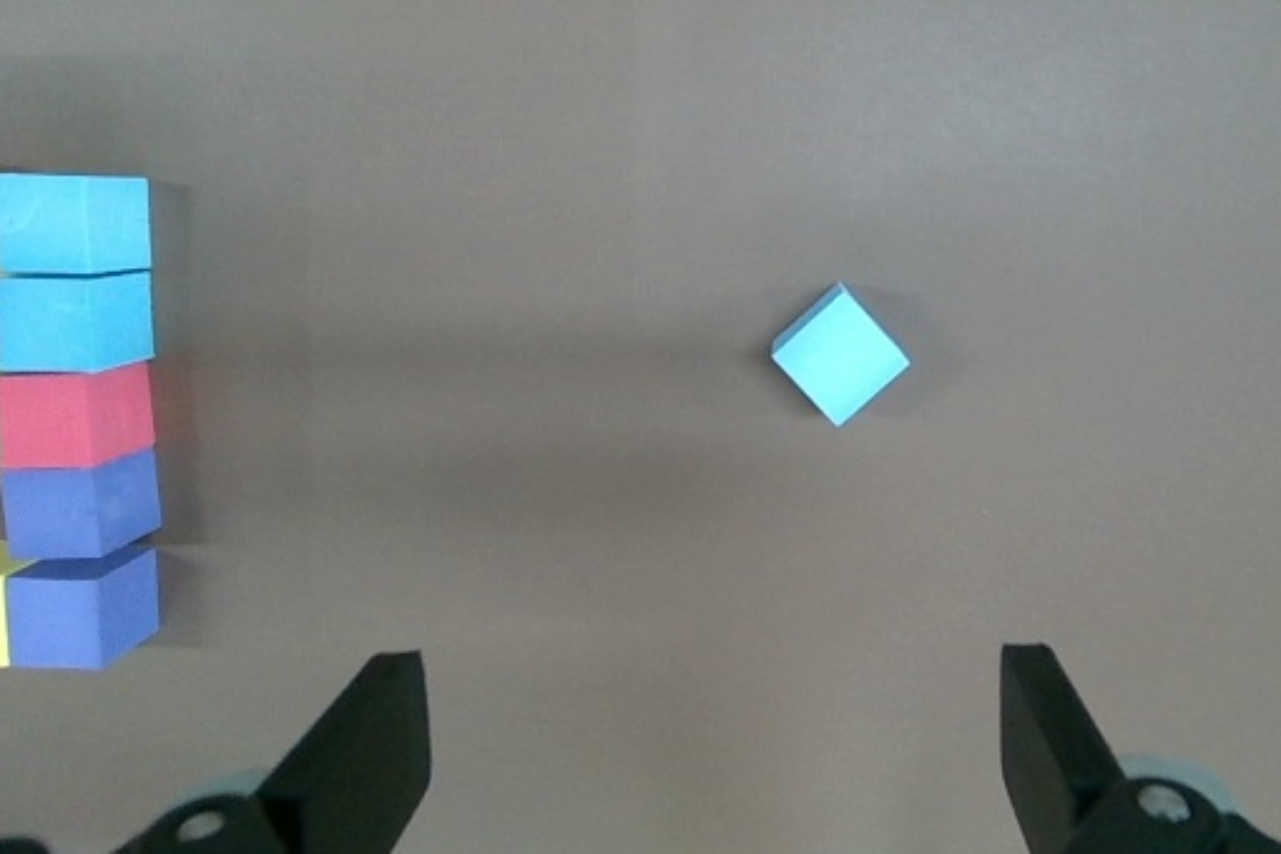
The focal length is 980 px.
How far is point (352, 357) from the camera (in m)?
0.659
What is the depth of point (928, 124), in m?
0.627
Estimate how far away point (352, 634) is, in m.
0.685
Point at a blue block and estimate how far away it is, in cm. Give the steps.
Location: (79, 614)
Opposite edges: (80, 560), (88, 670)
Size in the image = √((88 − 80)² + (670 − 560)²) = 110 px
Real size ≈ 7.1 cm
Distance = focal length × real size / size in the image = 980 × 7.1 / 110 = 63.3 cm
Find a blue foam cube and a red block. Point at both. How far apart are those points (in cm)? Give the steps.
Blue foam cube: pixel (837, 355), depth ≈ 59.1 cm
Red block: pixel (61, 420), depth ≈ 60.6 cm
Difference in the image plane ≈ 48.9 cm
Depth difference = 60.6 − 59.1 = 1.5 cm
Total distance = √(difference in the image plane² + depth difference²) = √(48.9² + 1.5²) = 48.9 cm
